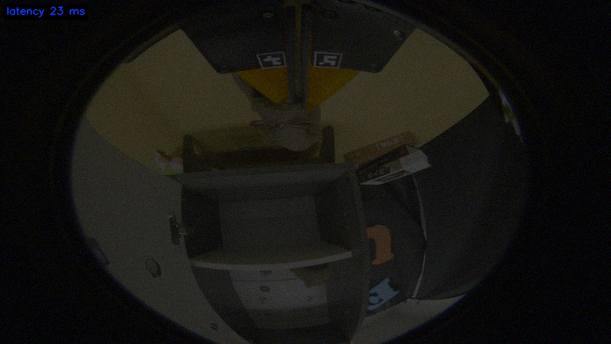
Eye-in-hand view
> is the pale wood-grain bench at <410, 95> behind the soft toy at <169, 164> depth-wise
No.
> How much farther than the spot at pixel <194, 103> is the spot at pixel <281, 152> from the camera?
Roughly 21.8 cm.
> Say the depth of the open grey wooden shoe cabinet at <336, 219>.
Roughly 34.6 cm.
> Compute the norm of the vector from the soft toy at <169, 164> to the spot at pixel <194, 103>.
Roughly 22.6 cm.
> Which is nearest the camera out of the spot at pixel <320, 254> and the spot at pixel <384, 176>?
The spot at pixel <320, 254>.
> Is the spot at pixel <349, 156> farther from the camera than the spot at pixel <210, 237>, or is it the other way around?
The spot at pixel <349, 156>.
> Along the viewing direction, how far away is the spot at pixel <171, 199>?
Roughly 20.0 cm.
